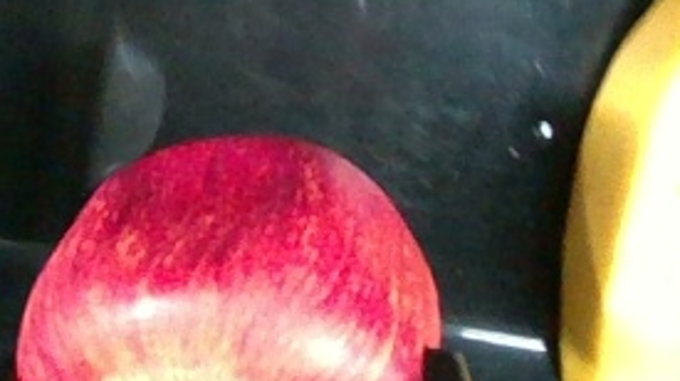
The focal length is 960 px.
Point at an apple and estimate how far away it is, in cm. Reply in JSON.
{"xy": [233, 317], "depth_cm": 12.9}
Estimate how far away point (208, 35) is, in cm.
29.2
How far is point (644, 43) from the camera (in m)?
0.265
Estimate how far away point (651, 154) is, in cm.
25.2
